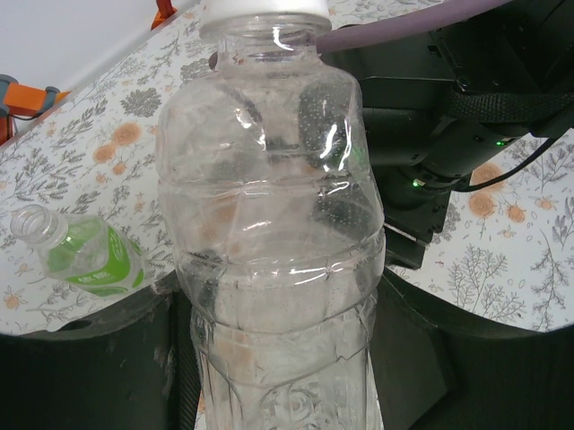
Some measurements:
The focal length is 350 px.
pixel <458, 331> distance from viewpoint ... 6.8 centimeters
deeper of pixel <552, 364> and pixel <304, 289> ... pixel <304, 289>
less depth (pixel <403, 332> vs pixel <485, 159>) ... pixel <403, 332>
farther object (pixel <100, 227> | pixel <458, 137>) ... pixel <100, 227>
